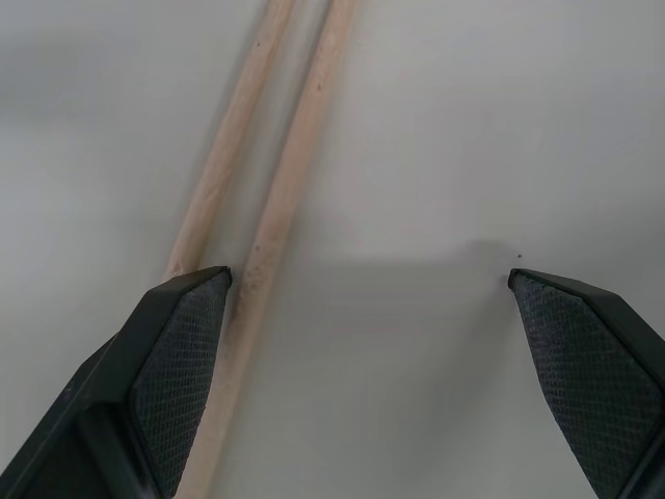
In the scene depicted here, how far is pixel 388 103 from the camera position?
0.099 metres

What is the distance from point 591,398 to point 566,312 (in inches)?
0.62

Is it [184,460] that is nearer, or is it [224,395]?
[184,460]

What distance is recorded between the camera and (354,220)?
98 mm

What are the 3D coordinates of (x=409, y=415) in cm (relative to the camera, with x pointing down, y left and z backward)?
(3.9, -1.8, -9.6)

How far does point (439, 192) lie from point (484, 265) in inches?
0.81

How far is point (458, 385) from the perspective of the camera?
97mm

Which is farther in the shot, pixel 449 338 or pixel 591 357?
pixel 449 338

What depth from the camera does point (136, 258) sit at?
0.320 feet

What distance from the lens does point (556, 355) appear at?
0.082 meters

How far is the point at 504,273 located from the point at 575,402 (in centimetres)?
3.3

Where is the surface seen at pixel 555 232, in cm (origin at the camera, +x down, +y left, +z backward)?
(-0.5, -5.4, -9.8)

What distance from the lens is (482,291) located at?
9.8cm

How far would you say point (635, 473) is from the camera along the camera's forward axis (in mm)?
61

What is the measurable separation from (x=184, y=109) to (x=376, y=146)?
4.7 cm

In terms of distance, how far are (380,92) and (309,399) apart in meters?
0.075

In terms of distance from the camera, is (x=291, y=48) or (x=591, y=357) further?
(x=291, y=48)

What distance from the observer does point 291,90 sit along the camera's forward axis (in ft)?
0.323

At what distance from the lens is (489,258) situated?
0.098m

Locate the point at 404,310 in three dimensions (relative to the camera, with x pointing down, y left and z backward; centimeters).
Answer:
(1.4, -1.7, -9.8)
